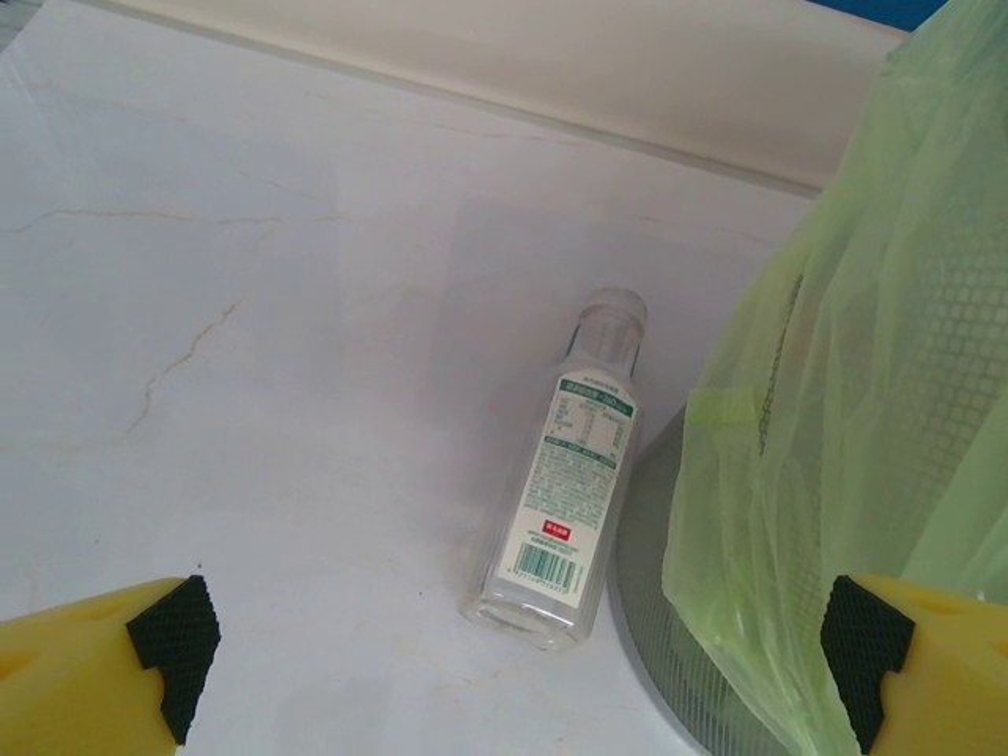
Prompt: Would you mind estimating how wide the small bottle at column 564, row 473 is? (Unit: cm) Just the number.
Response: 5.0

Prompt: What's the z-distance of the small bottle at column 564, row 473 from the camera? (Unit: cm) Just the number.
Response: 28.9

